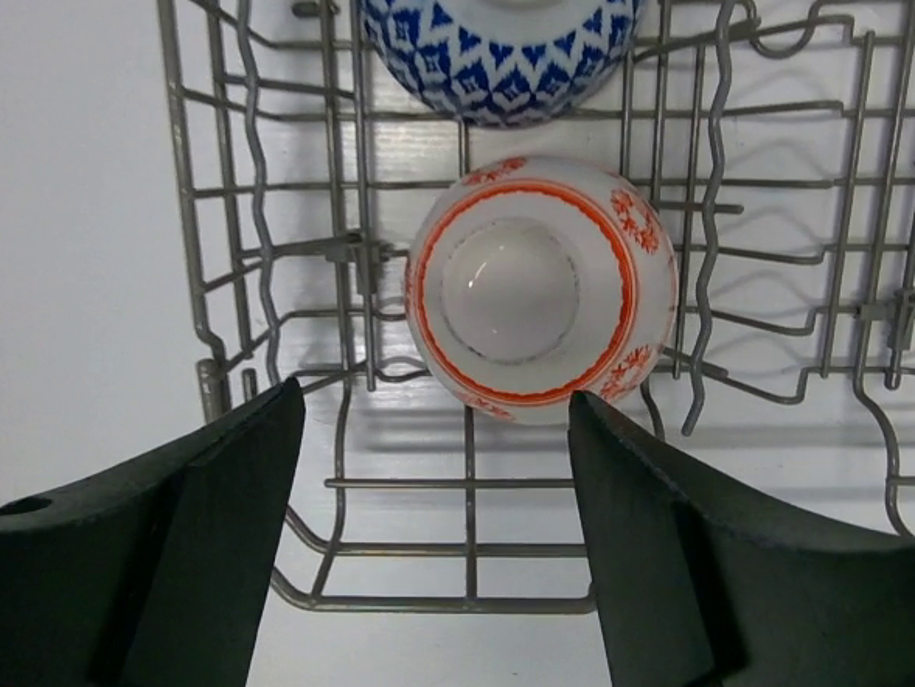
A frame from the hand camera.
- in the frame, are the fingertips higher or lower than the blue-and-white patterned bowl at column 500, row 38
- lower
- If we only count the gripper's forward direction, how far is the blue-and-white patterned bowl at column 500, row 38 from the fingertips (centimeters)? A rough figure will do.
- 12cm
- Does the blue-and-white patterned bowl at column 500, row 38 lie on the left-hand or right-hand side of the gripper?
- right
